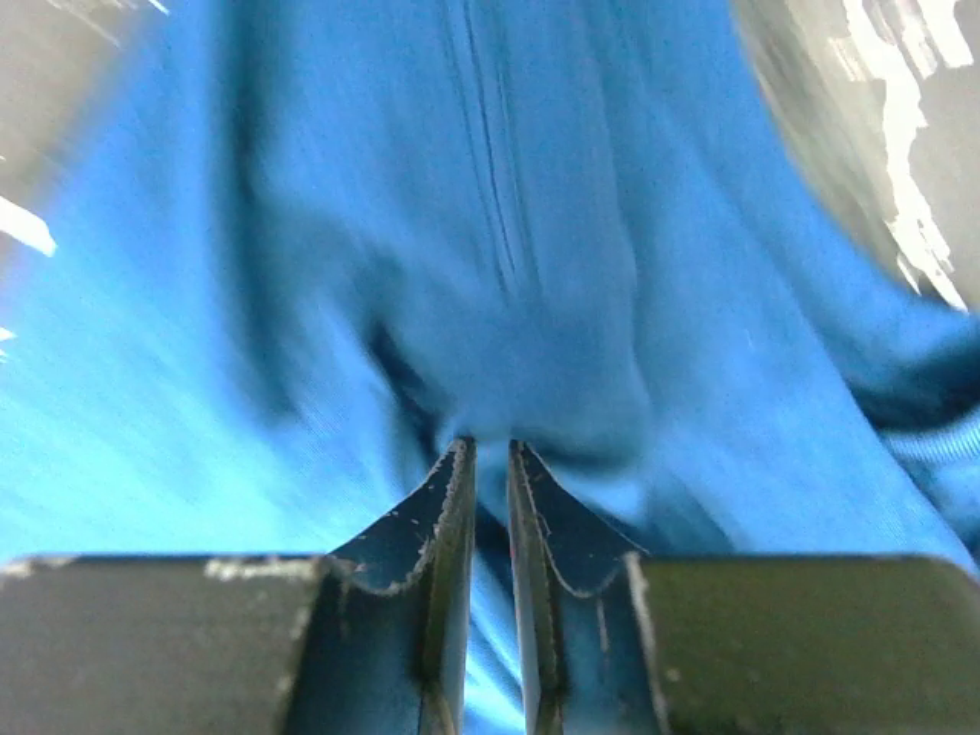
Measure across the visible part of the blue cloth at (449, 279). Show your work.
Real size ≈ 21.0 cm
Edges: (25, 273), (895, 286)
Size in the image = √((895 - 25)² + (286 - 273)²) = 870 px
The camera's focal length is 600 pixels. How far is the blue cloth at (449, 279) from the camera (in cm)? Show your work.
Distance from the camera = focal length × real size / size in the image = 600 × 21.0 / 870 = 14.5 cm
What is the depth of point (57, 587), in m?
0.033
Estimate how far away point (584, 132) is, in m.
0.125
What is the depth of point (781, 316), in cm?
14.7
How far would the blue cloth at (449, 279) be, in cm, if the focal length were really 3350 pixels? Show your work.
Distance from the camera = focal length × real size / size in the image = 3350 × 21.0 / 870 = 80.9 cm
